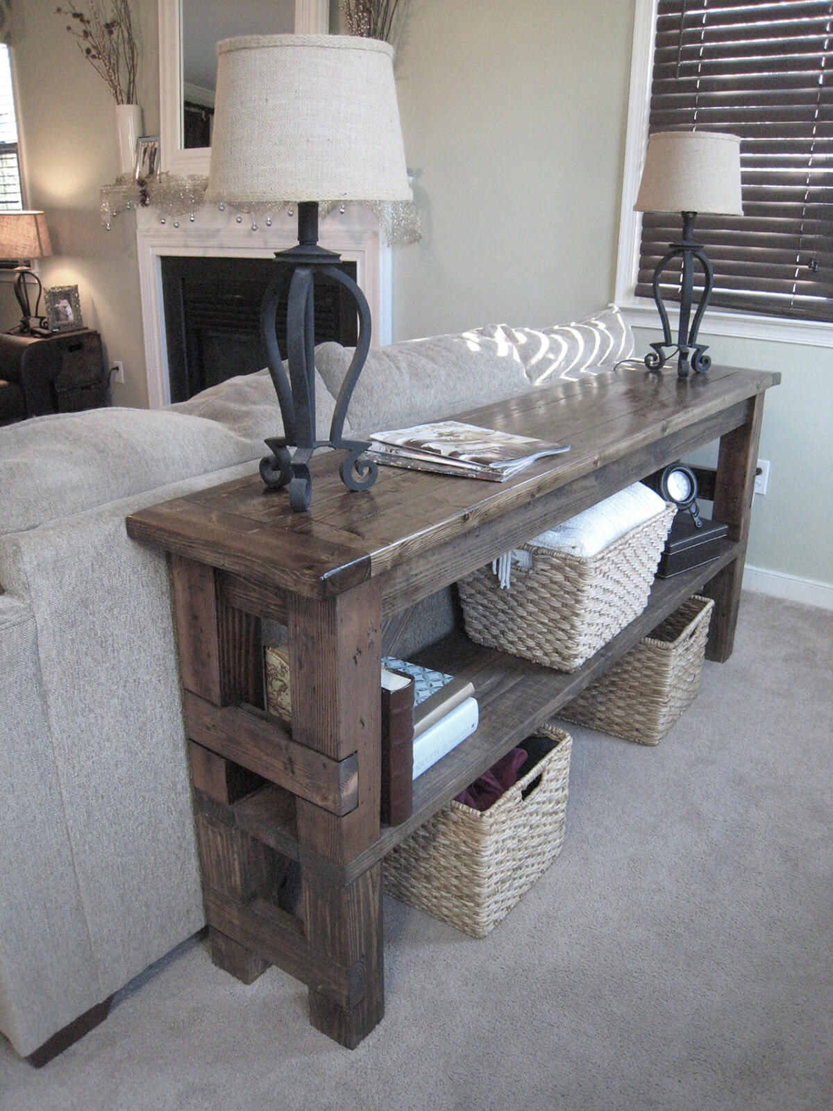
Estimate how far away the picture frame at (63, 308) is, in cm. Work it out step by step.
Endpoints: (60, 286), (66, 331)
Physical span ≈ 23.1 cm
Span in pixels = √((66 - 60)² + (331 - 286)²) = 45 px
Focal length ≈ 890 px
Depth = focal length × physical span / span in pixels = 890 × 23.1 / 45 = 456.9 cm
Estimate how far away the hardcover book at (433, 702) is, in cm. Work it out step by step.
Endpoints: (384, 658), (420, 736)
Physical span ≈ 14.5 cm
Span in pixels = √((420 - 384)² + (736 - 658)²) = 86 px
Depth = focal length × physical span / span in pixels = 890 × 14.5 / 86 = 150.1 cm
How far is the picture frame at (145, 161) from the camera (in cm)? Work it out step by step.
Endpoints: (147, 136), (144, 180)
Physical span ≈ 20.4 cm
Span in pixels = √((147 - 144)² + (180 - 136)²) = 44 px
Depth = focal length × physical span / span in pixels = 890 × 20.4 / 44 = 412.6 cm
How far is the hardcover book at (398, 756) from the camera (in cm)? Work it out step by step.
Endpoints: (397, 672), (397, 825)
Physical span ≈ 21.8 cm
Span in pixels = 825 - 672 = 153 px
Depth = focal length × physical span / span in pixels = 890 × 21.8 / 153 = 126.8 cm
